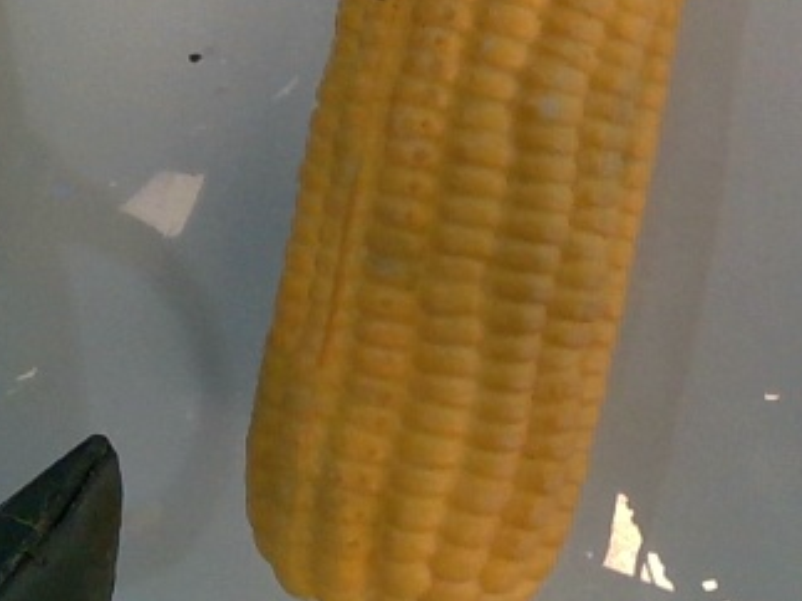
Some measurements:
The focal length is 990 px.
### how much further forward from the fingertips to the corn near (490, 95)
About 4.0 cm, forward only.

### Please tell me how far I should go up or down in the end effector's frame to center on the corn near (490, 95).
You'd move 2.6 cm up.

